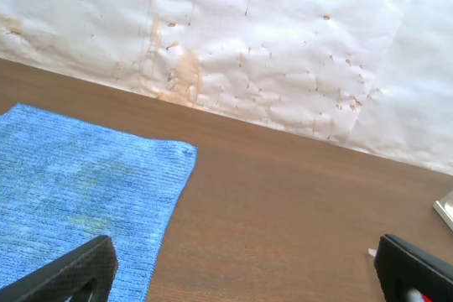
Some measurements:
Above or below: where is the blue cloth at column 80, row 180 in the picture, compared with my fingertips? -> In the picture, the blue cloth at column 80, row 180 is above the fingertips.
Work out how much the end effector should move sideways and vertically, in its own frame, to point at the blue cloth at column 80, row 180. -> The gripper should go 20.6 cm to the left and 10.3 cm down.
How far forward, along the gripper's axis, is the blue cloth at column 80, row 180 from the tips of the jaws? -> Approx. 19.4 cm.
